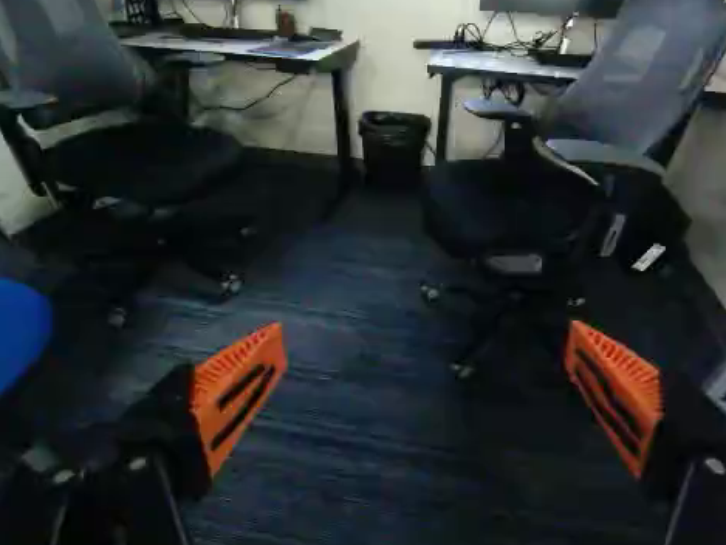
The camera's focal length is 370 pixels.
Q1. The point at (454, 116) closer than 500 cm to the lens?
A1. yes

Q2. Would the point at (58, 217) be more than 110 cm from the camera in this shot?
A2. yes

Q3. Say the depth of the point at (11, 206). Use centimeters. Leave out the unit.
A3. 176.3

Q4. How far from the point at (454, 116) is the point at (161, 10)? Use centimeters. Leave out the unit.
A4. 169.5

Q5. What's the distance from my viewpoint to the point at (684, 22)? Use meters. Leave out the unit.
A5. 0.649

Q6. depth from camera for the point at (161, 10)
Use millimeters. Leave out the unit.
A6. 2090

